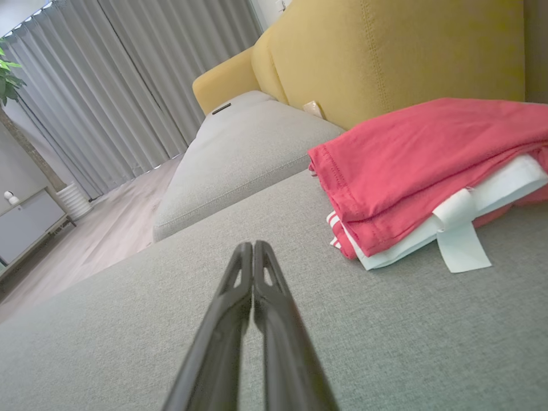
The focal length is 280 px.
### the surface at x=524, y=80 or the surface at x=152, y=140 nearer to camera
The surface at x=524, y=80

### how far away is the surface at x=195, y=92 from the camera in this shot
Roughly 9.1 feet

### camera to the surface at x=156, y=196 distance pls
Roughly 7.8 feet

